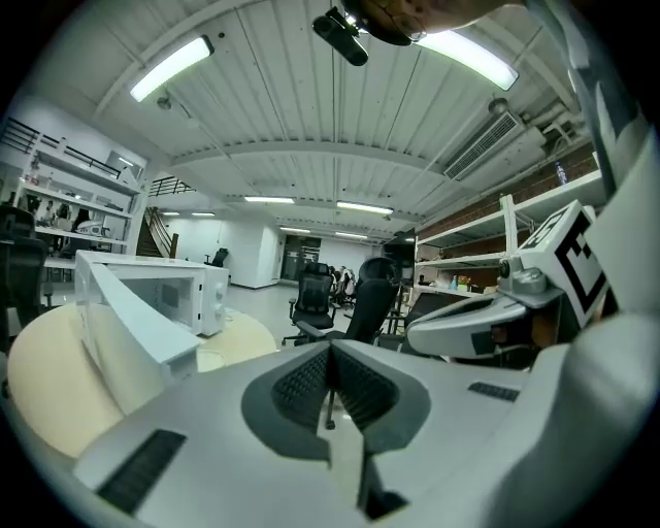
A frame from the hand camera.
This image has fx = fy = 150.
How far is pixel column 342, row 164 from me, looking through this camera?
Roughly 2459 mm
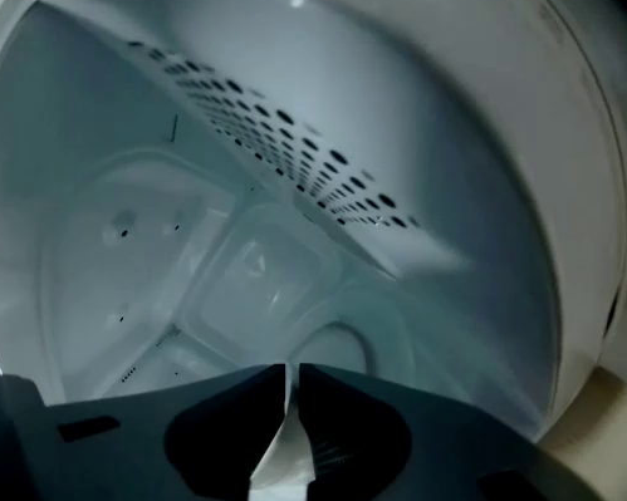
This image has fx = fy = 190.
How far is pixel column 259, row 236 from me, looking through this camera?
Roughly 269 mm
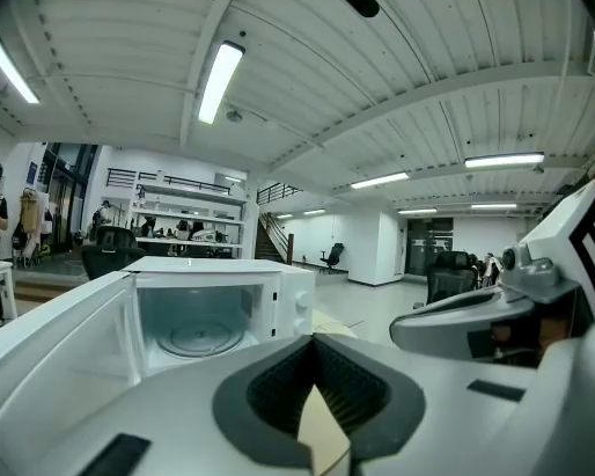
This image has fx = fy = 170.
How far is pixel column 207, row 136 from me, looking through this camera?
Roughly 2787 mm
